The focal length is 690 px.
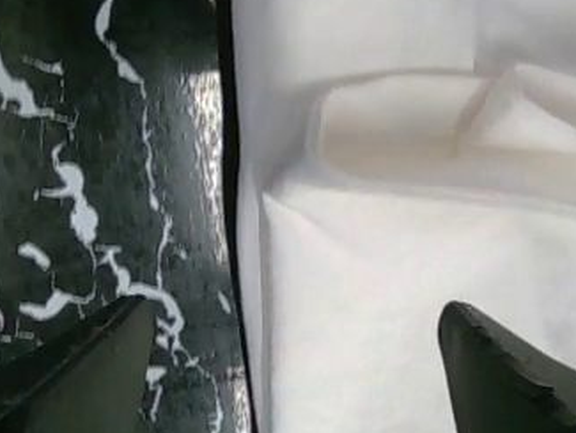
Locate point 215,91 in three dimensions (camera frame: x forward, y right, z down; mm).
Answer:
(217, -23, -39)

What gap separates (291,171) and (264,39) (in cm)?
4.0

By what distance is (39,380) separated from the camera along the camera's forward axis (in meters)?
0.09

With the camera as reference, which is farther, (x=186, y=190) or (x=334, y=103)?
(x=186, y=190)

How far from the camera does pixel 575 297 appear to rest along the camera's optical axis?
0.28 m

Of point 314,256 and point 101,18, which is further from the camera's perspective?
point 314,256

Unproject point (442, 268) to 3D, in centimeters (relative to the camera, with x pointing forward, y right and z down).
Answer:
(25.4, 5.7, 1.9)

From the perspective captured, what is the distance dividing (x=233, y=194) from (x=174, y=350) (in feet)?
0.22

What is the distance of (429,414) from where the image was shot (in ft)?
0.93

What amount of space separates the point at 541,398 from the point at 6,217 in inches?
7.00

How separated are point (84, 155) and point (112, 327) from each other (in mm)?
110

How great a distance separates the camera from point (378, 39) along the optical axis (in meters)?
0.20

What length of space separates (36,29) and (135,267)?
0.09 meters

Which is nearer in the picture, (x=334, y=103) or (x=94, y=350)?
(x=94, y=350)

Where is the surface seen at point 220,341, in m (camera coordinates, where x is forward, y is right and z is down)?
(0.265, -0.026, 0.048)

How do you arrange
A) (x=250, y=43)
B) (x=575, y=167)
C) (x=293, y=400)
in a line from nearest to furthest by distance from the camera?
(x=250, y=43) < (x=575, y=167) < (x=293, y=400)

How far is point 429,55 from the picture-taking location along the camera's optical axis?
0.21 metres

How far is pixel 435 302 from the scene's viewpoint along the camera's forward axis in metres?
0.26

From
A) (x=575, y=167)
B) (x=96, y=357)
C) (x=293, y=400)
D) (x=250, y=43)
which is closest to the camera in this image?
(x=96, y=357)

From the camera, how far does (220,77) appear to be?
21.5cm

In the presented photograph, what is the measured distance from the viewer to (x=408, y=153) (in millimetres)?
210

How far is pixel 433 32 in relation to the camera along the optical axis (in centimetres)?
21.3

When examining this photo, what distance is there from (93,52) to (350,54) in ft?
0.24
